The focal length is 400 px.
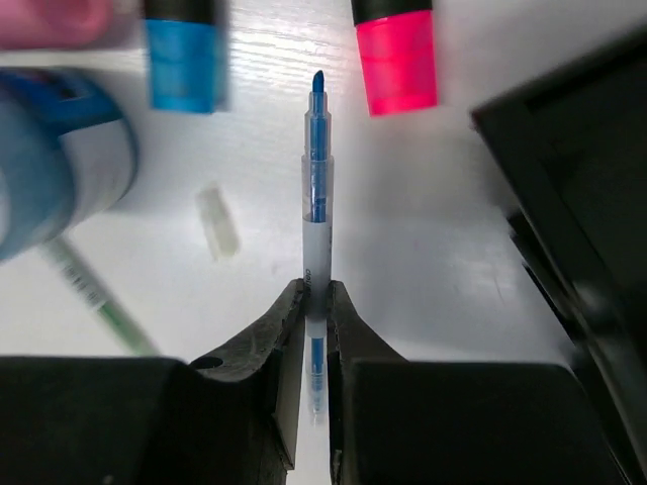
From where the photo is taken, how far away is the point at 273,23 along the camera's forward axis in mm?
152

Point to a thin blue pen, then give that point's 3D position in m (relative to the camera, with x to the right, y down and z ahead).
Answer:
[317,192], at (-0.004, -0.014, 0.121)

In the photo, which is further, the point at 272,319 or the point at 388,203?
the point at 388,203

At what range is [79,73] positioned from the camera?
0.165 meters

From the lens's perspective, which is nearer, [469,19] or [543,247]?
[543,247]

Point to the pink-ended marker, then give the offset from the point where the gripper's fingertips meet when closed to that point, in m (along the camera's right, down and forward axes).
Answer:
[396, 56], offset (0.029, -0.084, -0.010)

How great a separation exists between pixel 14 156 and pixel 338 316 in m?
0.107

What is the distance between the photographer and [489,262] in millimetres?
183

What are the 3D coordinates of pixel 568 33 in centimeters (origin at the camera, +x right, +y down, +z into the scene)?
(8.6, -7.5, 14.3)

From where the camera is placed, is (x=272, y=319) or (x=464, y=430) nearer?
(x=464, y=430)

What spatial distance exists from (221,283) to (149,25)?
0.386 feet

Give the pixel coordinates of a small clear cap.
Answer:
(216,218)

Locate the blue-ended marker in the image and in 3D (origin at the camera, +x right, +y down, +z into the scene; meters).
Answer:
(184, 50), at (-0.055, -0.070, 0.146)

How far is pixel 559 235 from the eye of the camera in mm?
106

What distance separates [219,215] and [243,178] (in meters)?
0.023

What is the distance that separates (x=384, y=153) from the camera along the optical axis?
0.168 metres

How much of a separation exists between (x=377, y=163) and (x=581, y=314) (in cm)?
9.7

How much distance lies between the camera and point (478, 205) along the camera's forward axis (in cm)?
17.3

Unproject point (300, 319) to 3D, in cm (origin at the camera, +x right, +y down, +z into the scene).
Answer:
(-0.8, 2.1, 10.3)

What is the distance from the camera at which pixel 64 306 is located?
8.69 inches

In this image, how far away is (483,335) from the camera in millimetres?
200
